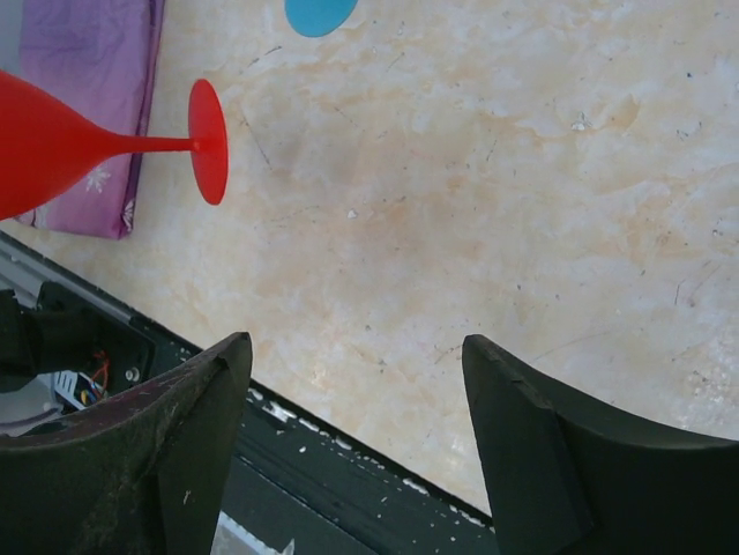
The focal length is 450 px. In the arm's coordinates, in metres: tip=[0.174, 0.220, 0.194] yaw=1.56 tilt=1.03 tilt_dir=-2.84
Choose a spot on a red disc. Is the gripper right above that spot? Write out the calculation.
Red disc: pixel (209, 138)
Where the gripper would land: (480, 330)
Error right in the image ≈ -0.126 m
Error up in the image ≈ 0.111 m
Image right, in the arm's axes = (cos(yaw), sin(yaw)) = (cos(1.56), sin(1.56)) = (0.011, 1.000)
Image up, in the arm's axes = (-sin(yaw), cos(yaw)) = (-1.000, 0.011)
Move = error right × image right + error up × image up = -0.126 × (0.011, 1.000) + 0.111 × (-1.000, 0.011) = (-0.112, -0.125) m
Target = tip + move = (0.174, 0.220) + (-0.112, -0.125) = (0.062, 0.095) m
Length of the move = √((-0.112)² + (-0.125)²) = 0.168 m
Lined up (within 0.02 m)? 0.168 ≥ 0.02, so no
